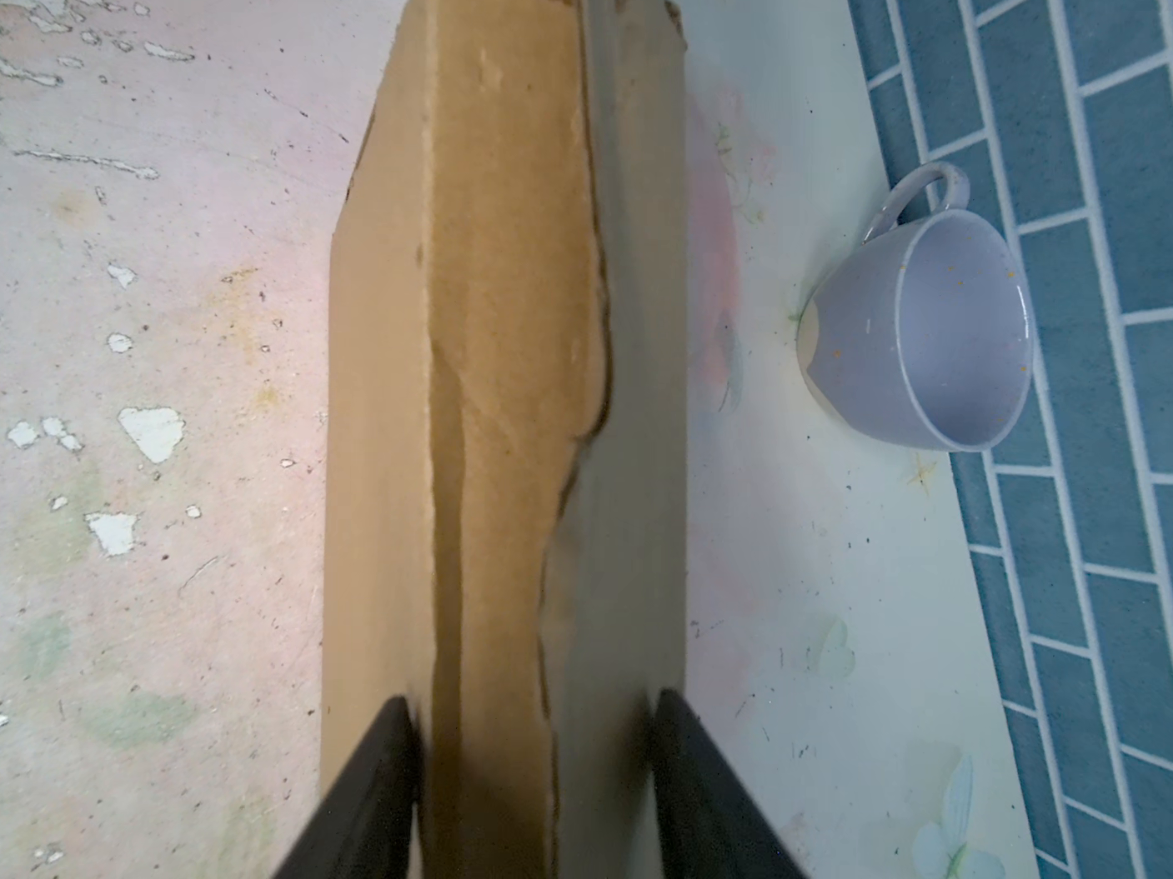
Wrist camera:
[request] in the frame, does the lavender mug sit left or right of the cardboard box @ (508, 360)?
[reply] right
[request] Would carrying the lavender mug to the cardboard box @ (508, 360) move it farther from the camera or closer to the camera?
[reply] closer
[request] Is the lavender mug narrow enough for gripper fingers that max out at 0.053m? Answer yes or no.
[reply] no
